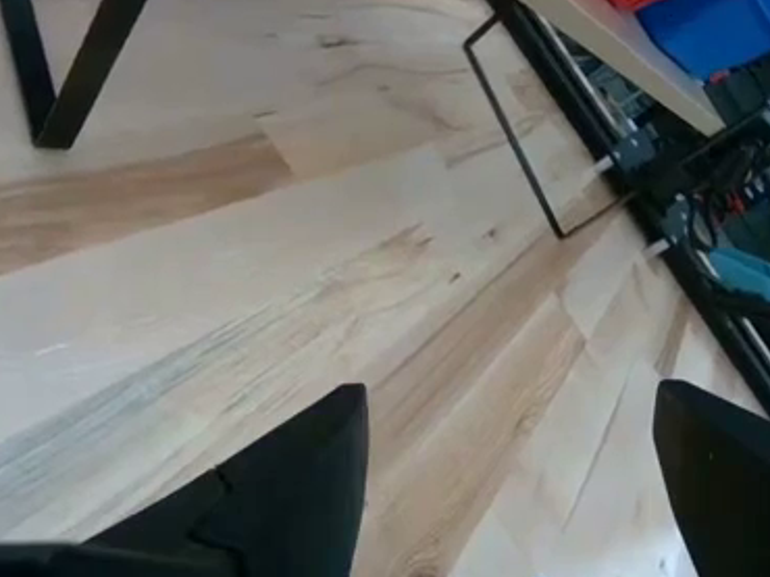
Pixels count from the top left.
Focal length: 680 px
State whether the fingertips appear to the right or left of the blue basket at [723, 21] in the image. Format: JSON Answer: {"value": "left"}
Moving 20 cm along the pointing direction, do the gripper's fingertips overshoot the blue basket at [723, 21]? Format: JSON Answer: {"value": false}
